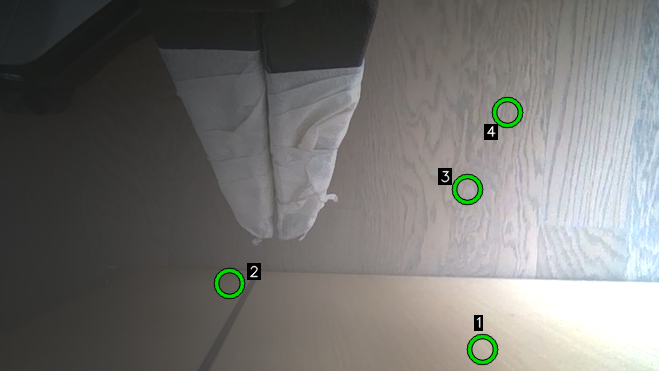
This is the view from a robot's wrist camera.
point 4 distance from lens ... 0.632 m
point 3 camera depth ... 0.629 m
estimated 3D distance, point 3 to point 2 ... 0.349 m
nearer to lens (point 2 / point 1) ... point 1
